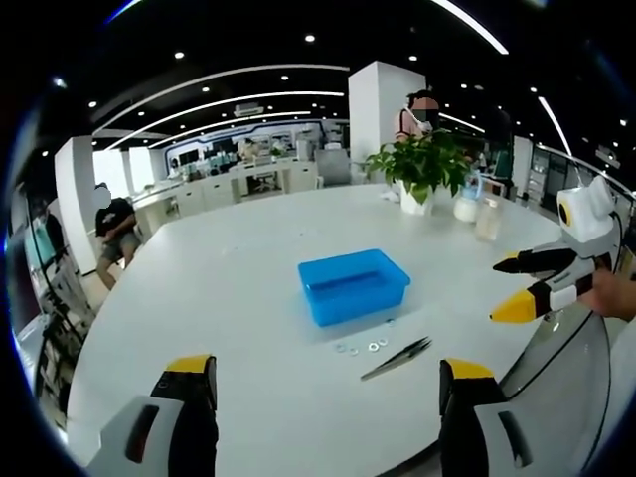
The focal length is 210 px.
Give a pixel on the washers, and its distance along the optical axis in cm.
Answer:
(373, 347), 28.5 cm

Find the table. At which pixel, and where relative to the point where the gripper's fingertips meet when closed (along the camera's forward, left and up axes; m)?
[239, 299], offset (0.270, 0.182, -0.026)

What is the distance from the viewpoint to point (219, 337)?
301 mm

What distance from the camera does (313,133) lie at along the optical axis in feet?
15.397

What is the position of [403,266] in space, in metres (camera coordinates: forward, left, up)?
(0.461, -0.171, -0.023)

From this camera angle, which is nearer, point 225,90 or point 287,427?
point 287,427

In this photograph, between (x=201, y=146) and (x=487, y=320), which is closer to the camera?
(x=487, y=320)

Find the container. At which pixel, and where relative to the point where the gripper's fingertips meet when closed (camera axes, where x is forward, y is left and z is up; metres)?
(353, 284), offset (0.293, -0.043, 0.004)

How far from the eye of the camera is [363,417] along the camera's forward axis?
7.59 inches

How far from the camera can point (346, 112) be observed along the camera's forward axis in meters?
4.584

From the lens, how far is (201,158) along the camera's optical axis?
385.0 cm

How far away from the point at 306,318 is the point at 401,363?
171 millimetres

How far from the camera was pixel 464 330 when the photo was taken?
11.30 inches

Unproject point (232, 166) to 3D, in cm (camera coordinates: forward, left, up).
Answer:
(405.1, 219.8, 204.1)

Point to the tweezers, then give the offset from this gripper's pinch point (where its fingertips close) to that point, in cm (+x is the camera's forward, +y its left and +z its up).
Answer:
(397,359), offset (14.6, -9.2, -8.6)

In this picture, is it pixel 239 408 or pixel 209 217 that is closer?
pixel 239 408

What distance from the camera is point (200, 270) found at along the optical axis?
478mm

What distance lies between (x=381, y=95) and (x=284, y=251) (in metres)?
2.799

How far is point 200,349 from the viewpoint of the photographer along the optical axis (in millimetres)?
276

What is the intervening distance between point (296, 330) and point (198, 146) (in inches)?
226.36

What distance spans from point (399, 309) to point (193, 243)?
0.673 meters
